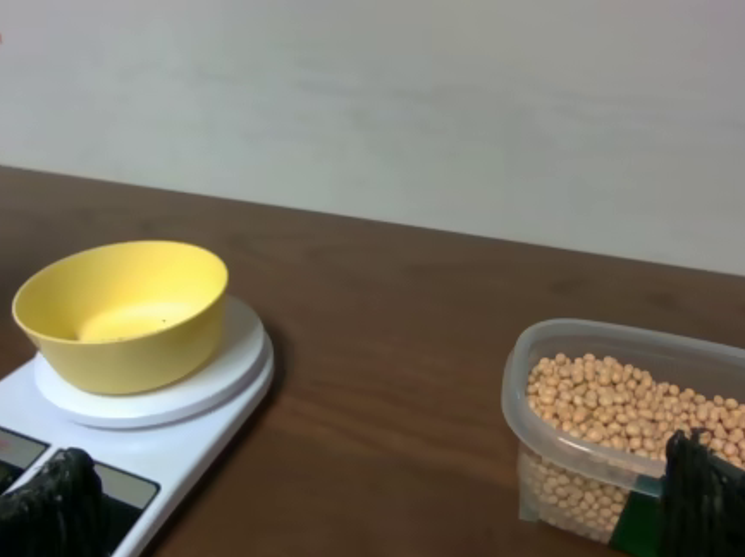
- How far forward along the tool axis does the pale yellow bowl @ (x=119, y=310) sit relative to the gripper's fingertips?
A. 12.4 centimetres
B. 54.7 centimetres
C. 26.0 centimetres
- C
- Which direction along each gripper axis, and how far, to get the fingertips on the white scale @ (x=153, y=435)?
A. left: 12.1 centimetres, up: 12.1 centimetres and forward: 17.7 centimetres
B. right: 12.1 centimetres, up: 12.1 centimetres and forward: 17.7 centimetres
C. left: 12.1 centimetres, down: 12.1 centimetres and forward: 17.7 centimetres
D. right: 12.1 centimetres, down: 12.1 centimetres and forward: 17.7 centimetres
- C
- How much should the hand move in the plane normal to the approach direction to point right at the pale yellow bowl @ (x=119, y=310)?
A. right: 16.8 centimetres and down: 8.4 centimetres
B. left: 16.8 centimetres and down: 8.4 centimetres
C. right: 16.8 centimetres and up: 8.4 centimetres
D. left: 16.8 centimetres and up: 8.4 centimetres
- B
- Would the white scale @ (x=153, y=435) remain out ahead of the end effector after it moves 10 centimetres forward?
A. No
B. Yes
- B
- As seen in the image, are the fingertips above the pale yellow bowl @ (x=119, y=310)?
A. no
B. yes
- A
